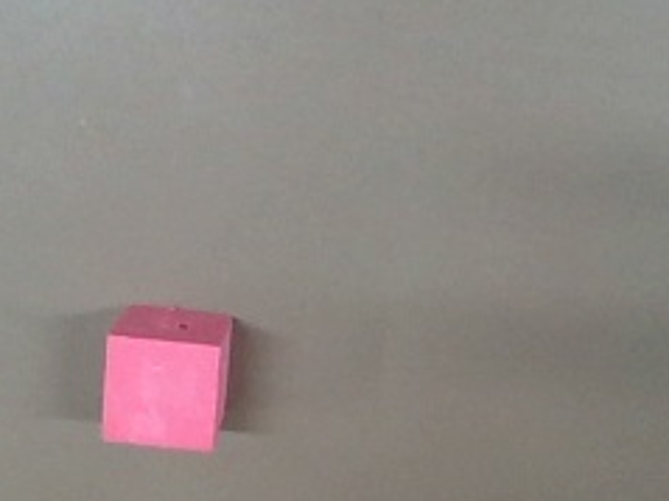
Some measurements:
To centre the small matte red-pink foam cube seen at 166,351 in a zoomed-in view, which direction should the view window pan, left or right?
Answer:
Left.
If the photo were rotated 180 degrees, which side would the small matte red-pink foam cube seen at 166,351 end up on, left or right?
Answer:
Right.
